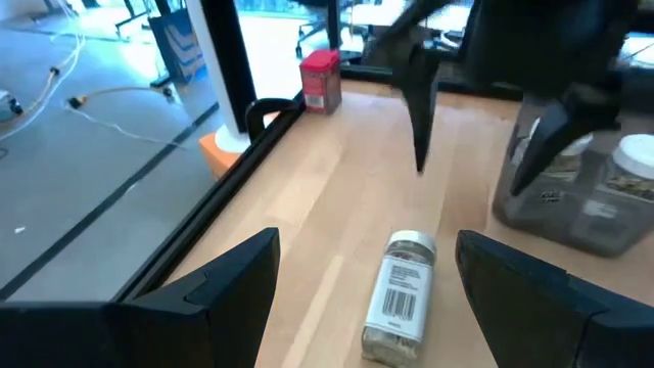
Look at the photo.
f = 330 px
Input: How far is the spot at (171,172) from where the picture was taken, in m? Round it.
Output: The depth is 1.82 m.
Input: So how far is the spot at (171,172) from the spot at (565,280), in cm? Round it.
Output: That's roughly 199 cm.
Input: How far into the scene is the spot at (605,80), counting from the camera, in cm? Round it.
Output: I'd estimate 19 cm.
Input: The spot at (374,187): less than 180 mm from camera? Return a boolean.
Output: false
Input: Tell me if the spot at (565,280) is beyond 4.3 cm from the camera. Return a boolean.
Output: true
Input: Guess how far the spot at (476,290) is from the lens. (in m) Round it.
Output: Somewhere near 0.09 m.
